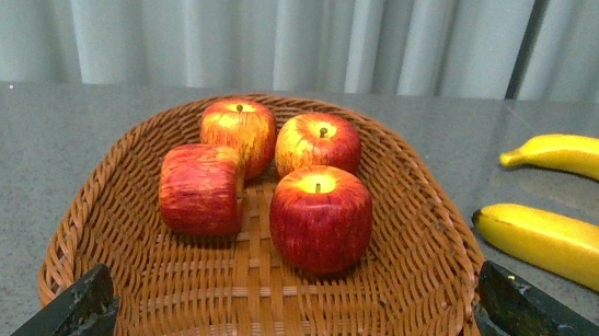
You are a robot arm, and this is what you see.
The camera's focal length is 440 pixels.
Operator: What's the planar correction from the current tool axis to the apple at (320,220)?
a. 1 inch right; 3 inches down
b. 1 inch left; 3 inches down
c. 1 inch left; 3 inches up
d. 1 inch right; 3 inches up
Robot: a.
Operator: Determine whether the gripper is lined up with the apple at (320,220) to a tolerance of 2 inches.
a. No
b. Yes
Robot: a.
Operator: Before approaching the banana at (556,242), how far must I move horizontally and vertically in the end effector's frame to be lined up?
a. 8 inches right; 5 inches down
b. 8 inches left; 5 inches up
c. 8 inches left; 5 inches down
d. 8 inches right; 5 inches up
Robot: a.
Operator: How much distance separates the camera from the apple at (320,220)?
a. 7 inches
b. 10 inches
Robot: b.
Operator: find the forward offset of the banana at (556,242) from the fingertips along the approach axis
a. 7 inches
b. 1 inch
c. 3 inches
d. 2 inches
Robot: a.
